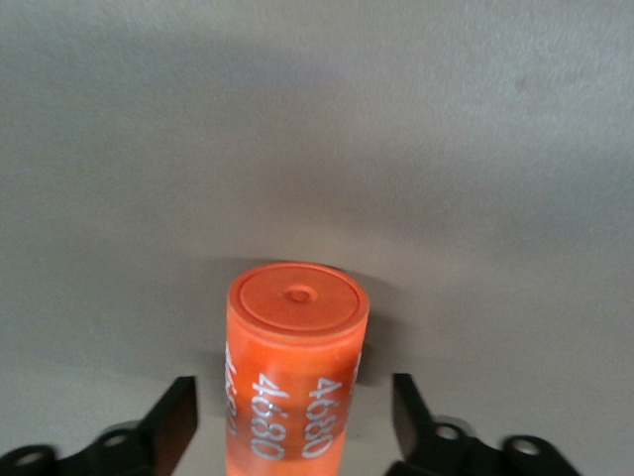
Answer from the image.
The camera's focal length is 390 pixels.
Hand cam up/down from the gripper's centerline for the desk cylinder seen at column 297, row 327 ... up
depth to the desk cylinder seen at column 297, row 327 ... 0.11 m
